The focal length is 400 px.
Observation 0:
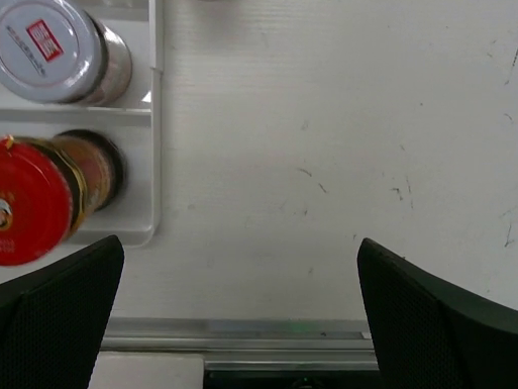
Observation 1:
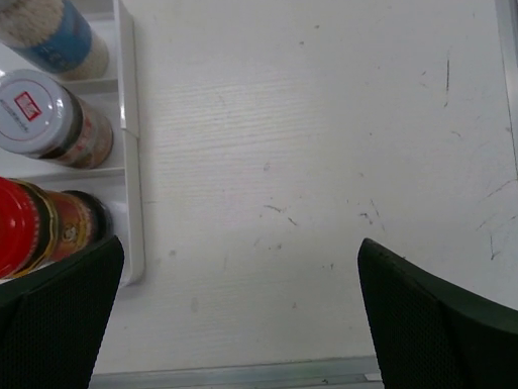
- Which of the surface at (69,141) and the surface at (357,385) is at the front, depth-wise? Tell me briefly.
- Should be the surface at (69,141).
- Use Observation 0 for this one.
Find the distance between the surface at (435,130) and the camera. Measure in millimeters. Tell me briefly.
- 347 millimeters.
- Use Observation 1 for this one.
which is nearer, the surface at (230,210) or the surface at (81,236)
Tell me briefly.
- The surface at (81,236), I think.
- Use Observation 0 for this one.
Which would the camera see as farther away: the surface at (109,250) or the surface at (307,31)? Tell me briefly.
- Probably the surface at (307,31).
